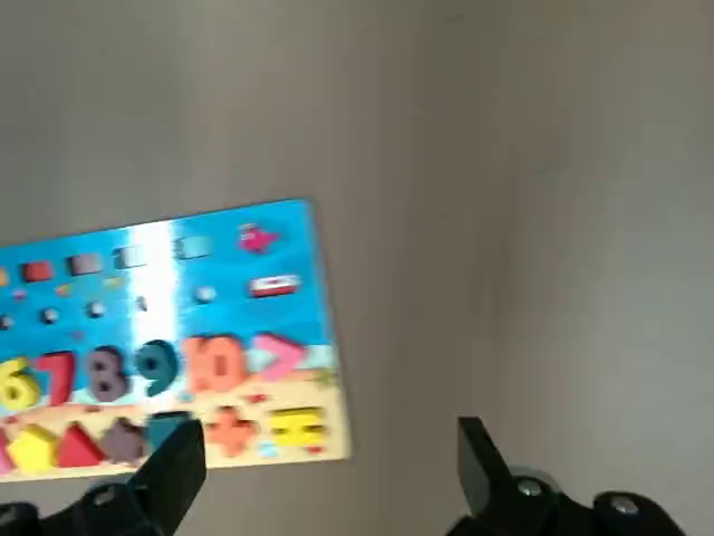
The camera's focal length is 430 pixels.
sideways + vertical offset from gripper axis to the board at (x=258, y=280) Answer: The sideways and vertical offset from the gripper's axis to the board at (x=258, y=280) is 6 centimeters to the left and 3 centimeters up.
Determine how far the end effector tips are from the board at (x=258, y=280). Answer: The board at (x=258, y=280) sits 14 centimeters from the gripper's fingertips.
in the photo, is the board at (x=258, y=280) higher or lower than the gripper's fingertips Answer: In the photo, the board at (x=258, y=280) appears higher than the gripper's fingertips.
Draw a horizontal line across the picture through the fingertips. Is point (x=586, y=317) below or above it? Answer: Point (x=586, y=317) appears above the fingertips in the picture.
